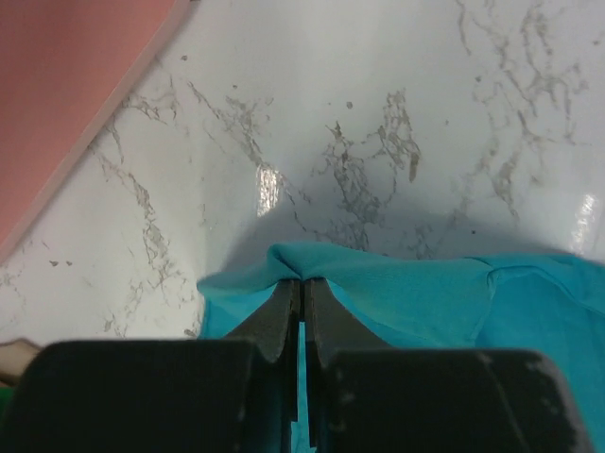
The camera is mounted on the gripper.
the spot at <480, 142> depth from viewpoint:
0.25 m.
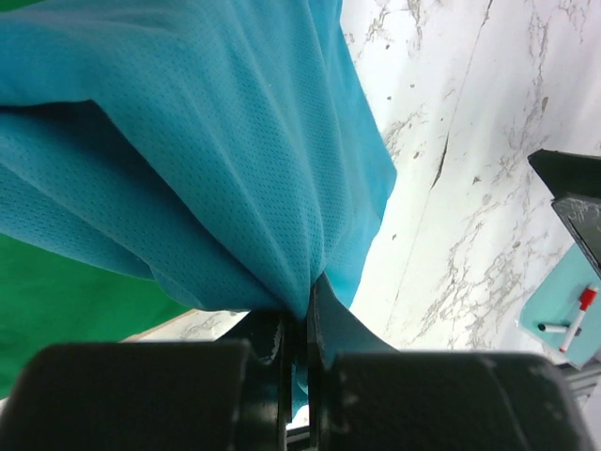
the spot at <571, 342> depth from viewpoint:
0.60 m.
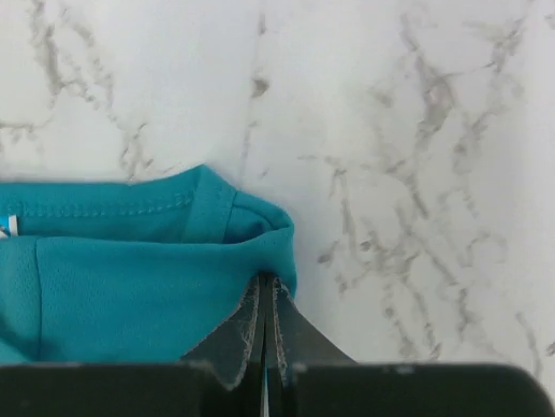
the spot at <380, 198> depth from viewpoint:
0.16 m.
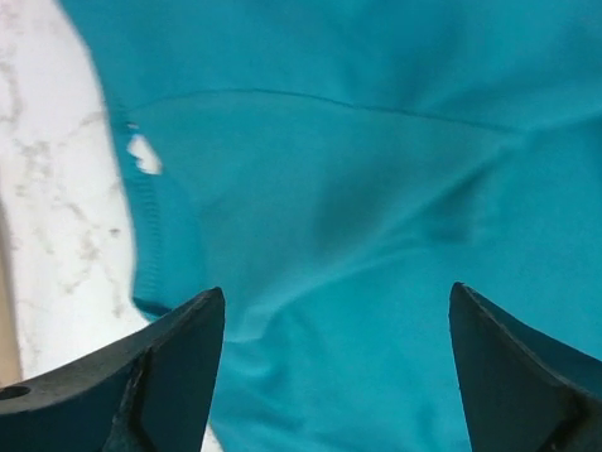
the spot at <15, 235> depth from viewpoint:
0.28 m.
